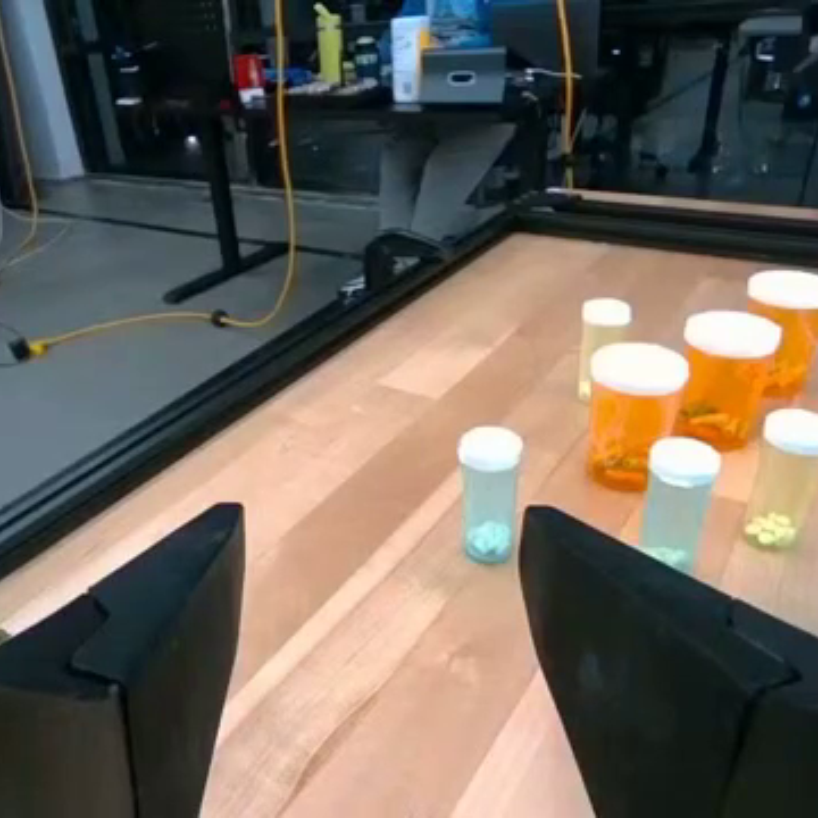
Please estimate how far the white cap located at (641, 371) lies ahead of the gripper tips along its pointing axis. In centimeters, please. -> Looks like 24.4cm.
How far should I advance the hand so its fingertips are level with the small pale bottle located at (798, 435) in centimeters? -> 18.5cm along the approach axis.
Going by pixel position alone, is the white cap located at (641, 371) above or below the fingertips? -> The white cap located at (641, 371) appears above the fingertips in the image.
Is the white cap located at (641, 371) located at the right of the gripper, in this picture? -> yes
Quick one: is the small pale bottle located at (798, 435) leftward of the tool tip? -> no
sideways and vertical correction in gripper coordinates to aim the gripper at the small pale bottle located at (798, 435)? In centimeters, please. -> Move the gripper 18.8cm to the right and 5.5cm down.
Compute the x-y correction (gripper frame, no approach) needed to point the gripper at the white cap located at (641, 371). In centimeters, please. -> To center the white cap located at (641, 371) on the tool axis, the gripper moves 14.5cm to the right and 4.5cm down.
